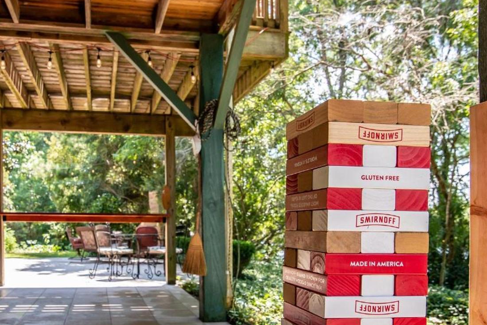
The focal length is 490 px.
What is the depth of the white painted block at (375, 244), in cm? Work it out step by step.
Endpoints: (360, 242), (394, 243)
Physical size ≈ 6.4 cm
Size in pixels = √((394 - 360)² + (243 - 242)²) = 34 px
Distance = focal length × physical size / size in pixels = 490 × 6.4 / 34 = 92.2 cm
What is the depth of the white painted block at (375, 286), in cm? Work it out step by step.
Endpoints: (360, 285), (394, 285)
Physical size ≈ 6.4 cm
Size in pixels = 394 - 360 = 34 px
Distance = focal length × physical size / size in pixels = 490 × 6.4 / 34 = 92.2 cm
